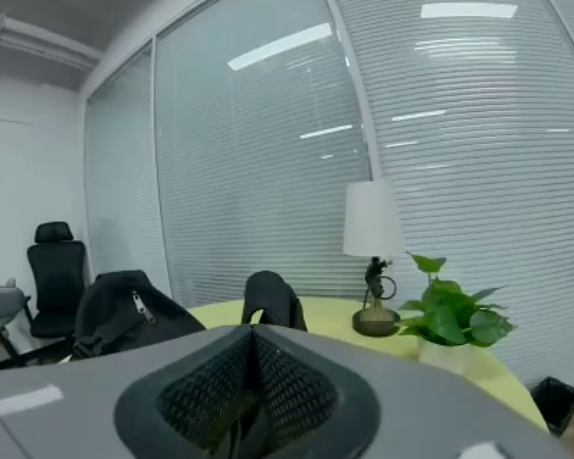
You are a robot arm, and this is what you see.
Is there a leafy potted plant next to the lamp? Yes, a leafy potted plant sits next to the lamp.
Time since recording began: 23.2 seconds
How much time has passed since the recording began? 23.2 seconds
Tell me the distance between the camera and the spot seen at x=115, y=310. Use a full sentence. Looking through the camera, the spot seen at x=115, y=310 is about 24.6 cm away.
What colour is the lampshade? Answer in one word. White
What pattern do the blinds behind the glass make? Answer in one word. Stripes
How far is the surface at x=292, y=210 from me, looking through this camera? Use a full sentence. The image puts the surface at x=292, y=210 at a depth of 86.3 cm.
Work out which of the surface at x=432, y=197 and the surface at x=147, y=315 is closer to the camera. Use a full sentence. Comparing the surface at x=432, y=197 and the surface at x=147, y=315, the smaller distance from the camera belongs to the surface at x=147, y=315.
